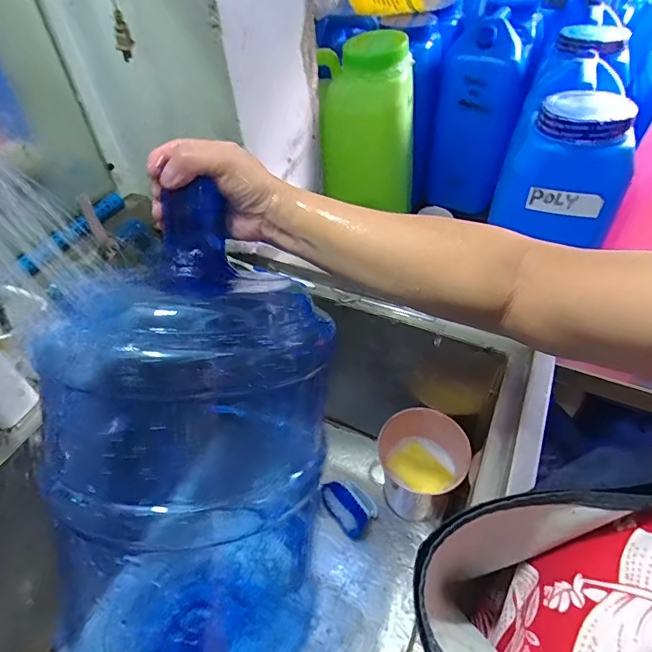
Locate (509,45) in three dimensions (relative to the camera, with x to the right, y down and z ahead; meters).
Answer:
(0.379, -0.579, 0.909)

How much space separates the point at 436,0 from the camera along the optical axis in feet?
3.260

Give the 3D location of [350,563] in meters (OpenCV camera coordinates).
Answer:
(0.042, 0.417, 0.775)

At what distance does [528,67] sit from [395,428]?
2.659 feet

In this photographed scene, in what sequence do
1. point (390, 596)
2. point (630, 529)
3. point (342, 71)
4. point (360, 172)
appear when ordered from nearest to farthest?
point (630, 529), point (390, 596), point (342, 71), point (360, 172)

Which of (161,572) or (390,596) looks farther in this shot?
(390,596)

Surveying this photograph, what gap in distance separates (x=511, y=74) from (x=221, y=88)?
2.064ft

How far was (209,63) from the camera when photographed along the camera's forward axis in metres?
0.567

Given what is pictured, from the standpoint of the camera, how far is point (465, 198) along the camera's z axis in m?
1.119

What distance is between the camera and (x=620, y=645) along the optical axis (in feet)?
0.622

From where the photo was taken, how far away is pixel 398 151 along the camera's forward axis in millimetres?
910

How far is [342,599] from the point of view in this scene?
2.417ft

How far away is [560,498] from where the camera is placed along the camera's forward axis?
21.6 cm

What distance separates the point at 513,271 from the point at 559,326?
5.3cm

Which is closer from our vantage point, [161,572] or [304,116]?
[161,572]

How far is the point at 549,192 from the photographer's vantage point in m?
0.660

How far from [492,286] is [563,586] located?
0.195m

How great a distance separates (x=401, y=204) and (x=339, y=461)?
0.576 m

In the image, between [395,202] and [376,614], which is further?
[395,202]

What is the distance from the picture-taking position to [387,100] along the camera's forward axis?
0.831 m

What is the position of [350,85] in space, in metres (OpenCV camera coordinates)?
(0.047, -0.455, 0.833)

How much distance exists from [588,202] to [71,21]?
2.537 feet

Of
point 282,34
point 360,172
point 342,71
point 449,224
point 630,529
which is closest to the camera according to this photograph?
point 630,529
